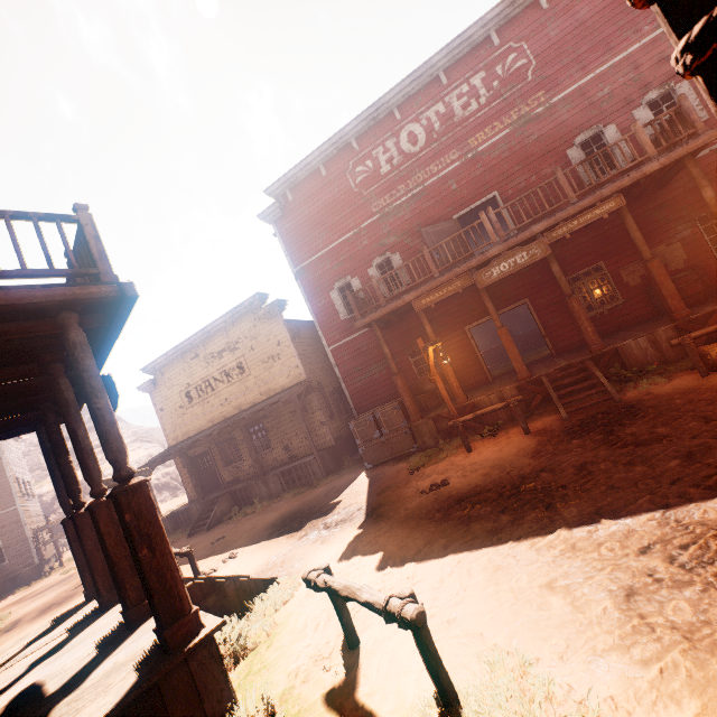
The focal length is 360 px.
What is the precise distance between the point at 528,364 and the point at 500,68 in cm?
1077

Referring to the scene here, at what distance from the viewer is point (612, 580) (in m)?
3.34

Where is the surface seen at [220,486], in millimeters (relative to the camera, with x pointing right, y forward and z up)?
(-7948, 20594, -7369)

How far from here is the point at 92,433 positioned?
60.5m

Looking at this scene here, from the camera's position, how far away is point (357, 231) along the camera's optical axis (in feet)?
50.1

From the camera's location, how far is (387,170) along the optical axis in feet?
47.9

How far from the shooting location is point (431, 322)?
1434 cm

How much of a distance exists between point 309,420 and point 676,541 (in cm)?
1431

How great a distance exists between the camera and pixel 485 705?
104 inches

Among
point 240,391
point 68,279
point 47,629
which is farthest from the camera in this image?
point 240,391

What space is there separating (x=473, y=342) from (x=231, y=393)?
476 inches

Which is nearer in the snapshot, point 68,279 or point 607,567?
point 607,567

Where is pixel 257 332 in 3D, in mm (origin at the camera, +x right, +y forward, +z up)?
(-4940, 17469, 1283)

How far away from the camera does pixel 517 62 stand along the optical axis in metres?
12.6

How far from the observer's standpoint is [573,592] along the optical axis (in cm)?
341

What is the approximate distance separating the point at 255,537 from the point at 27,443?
70307 mm

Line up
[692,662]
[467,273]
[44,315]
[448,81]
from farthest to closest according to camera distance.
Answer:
[448,81], [467,273], [44,315], [692,662]

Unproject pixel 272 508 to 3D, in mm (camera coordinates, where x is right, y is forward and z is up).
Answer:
(-3225, 13492, -5629)

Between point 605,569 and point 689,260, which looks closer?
point 605,569

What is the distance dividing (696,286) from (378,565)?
453 inches

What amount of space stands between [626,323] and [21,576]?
36333mm

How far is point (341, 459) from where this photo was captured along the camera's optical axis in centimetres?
1611

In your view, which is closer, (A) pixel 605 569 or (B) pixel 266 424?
(A) pixel 605 569
